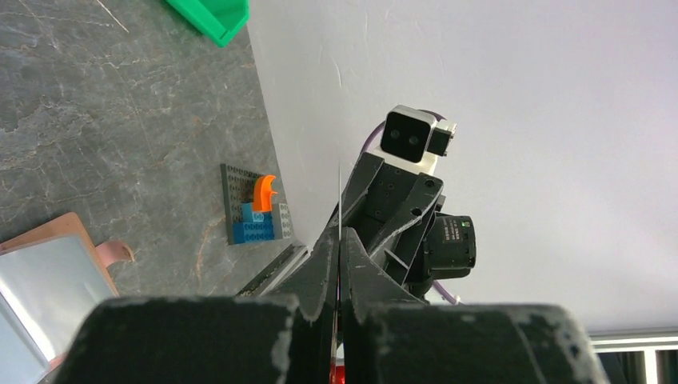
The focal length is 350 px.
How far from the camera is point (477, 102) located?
0.686 metres

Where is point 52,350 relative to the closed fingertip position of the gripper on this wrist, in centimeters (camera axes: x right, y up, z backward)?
(-22.2, -10.1, -11.3)

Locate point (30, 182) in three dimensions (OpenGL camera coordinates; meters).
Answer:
(-0.253, 0.009, -0.276)

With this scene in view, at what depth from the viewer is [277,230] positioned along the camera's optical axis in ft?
1.999

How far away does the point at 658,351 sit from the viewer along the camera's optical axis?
0.754 m

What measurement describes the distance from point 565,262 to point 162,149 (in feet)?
2.538

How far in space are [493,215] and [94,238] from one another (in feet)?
2.229

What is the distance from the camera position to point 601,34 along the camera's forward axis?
2.018 feet

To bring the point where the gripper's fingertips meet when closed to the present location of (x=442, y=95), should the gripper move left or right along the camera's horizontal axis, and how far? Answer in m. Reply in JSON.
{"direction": "right", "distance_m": 0.199}

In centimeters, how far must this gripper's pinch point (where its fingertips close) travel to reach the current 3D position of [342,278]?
5.8

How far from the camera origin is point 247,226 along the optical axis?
533 mm

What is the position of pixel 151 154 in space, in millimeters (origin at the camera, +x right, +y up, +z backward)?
(-228, 46, -406)

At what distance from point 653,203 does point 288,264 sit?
0.727 metres

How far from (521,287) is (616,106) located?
0.402 meters

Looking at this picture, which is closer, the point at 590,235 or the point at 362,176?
the point at 362,176

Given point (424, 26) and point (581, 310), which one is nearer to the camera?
point (424, 26)

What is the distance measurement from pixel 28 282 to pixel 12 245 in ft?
0.101

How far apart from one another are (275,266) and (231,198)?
188 millimetres

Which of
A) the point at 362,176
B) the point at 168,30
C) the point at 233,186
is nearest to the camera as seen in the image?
the point at 362,176

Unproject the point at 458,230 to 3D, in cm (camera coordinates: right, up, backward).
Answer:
(11.5, -3.7, -34.9)

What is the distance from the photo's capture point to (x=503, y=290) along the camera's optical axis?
757mm

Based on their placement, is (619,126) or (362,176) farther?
(619,126)

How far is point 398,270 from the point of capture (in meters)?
0.269

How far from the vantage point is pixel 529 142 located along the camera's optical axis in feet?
2.235

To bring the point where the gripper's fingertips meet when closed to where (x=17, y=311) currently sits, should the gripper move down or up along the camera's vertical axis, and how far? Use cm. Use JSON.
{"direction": "down", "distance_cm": 6.5}

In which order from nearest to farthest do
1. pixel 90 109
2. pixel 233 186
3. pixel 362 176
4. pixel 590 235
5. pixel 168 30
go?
pixel 362 176, pixel 90 109, pixel 168 30, pixel 233 186, pixel 590 235

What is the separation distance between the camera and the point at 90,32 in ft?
1.153
